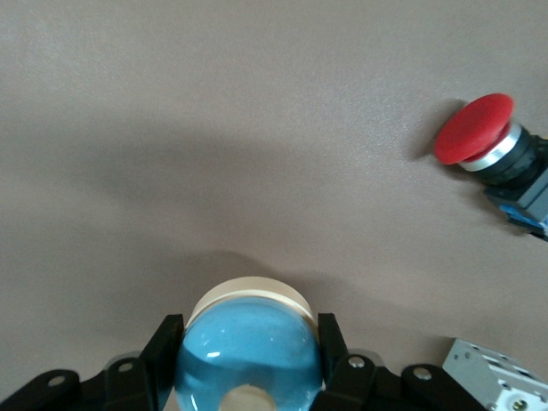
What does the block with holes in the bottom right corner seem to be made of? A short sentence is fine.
It seems to be made of metal.
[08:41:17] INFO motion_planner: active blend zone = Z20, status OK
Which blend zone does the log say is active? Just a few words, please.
Blend zone Z20
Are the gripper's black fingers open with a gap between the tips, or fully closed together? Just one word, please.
Open
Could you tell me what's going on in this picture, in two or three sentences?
Two black gripper fingers sit on either side of a glossy, rounded blue object with cream-coloured parts, over a plain beige-grey surface. A red mushroom-shaped push button on a dark body is at the right edge. Part of a silvery block with holes shows in the lower right corner.
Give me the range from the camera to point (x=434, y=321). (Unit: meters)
0.196
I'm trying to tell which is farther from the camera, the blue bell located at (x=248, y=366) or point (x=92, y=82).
point (x=92, y=82)
